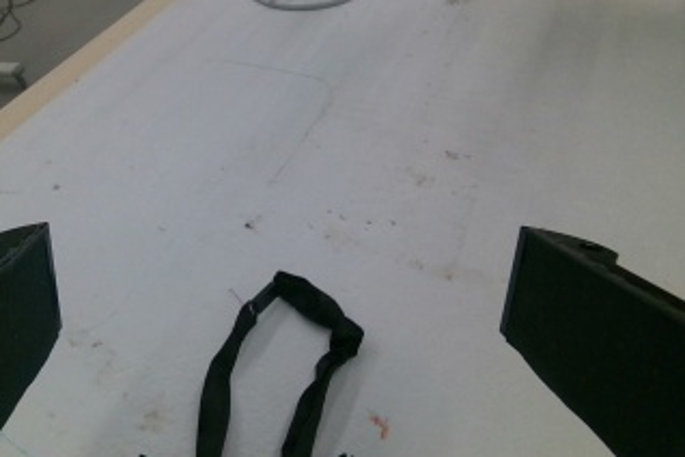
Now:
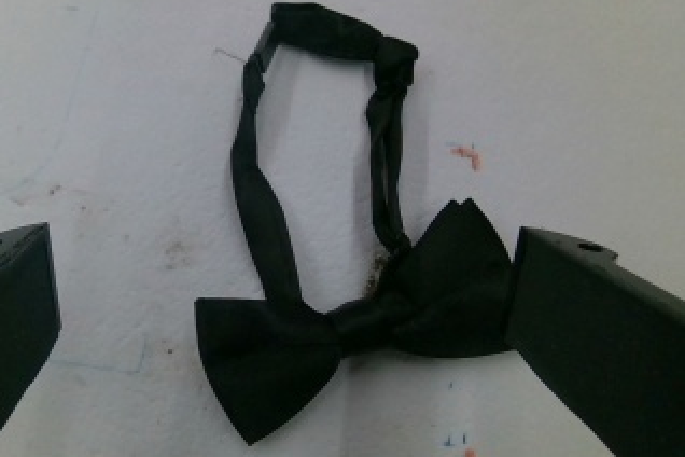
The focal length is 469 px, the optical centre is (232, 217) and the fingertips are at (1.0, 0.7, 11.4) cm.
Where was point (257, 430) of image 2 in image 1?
out of view
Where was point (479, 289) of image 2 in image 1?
out of view
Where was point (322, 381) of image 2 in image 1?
out of view
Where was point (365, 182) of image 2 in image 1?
[291, 416]
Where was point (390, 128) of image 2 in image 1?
[324, 383]
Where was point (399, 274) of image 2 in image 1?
out of view
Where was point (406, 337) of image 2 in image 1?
out of view
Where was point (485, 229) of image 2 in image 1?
out of view
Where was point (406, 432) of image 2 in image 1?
out of view
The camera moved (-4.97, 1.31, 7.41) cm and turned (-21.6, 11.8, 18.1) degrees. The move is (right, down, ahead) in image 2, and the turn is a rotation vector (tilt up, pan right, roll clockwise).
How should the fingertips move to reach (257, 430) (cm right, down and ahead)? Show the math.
In image 1: out of view, so can't triangulate
Depth ≈ 14.3 cm
Right of the camera = (x − centre x) × depth / focal length = (257 − 232) × 14.3 / 469 = 0.8 cm
Down from the camera = (y − centre y) × depth / focal length = (430 − 217) × 14.3 / 469 = 6.5 cm
Offset = (right, down, depth) − fingertips = (0.8, 6.5, 14.3) − (1.0, 0.7, 11.4) = (-0.2, 5.8, 2.9) cm
Would the fingertips close on that exact spot? no
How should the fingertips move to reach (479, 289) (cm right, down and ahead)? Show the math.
In image 1: out of view, so can't triangulate
Depth ≈ 14.0 cm
Right of the camera = (x − centre x) × depth / focal length = (479 − 232) × 14.0 / 469 = 7.4 cm
Down from the camera = (y − centre y) × depth / focal length = (289 − 217) × 14.0 / 469 = 2.1 cm
Offset = (right, down, depth) − fingertips = (7.4, 2.1, 14.0) − (1.0, 0.7, 11.4) = (6.4, 1.4, 2.6) cm
Would the fingertips close on that exact spot? no
